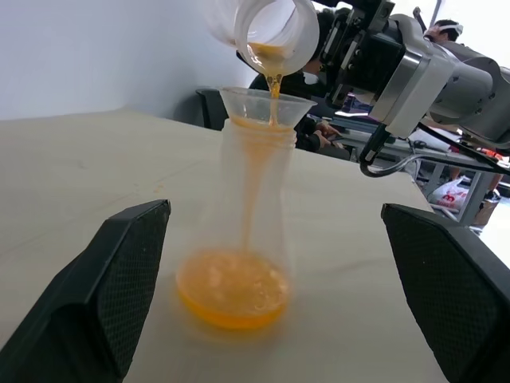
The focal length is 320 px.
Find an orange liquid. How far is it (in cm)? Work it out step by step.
Pixel: (253, 294)
Opposite edges: (178, 289), (288, 289)
Size in the image = 288 - 178 = 110 px
Real size ≈ 8.2 cm
Depth = focal length × real size / size in the image = 320 × 8.2 / 110 = 23.9 cm
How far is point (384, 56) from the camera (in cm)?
18.9
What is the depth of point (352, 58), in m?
0.19
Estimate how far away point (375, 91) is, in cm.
20.0
